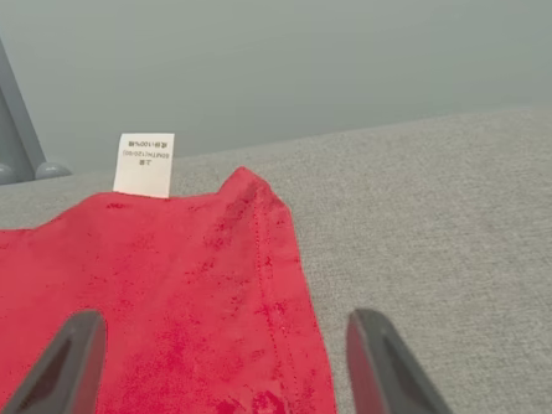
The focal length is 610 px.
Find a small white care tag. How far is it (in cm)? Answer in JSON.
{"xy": [143, 165], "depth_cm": 28.1}
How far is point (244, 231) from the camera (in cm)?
25.1
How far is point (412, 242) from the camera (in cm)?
25.0
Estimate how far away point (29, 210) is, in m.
0.326
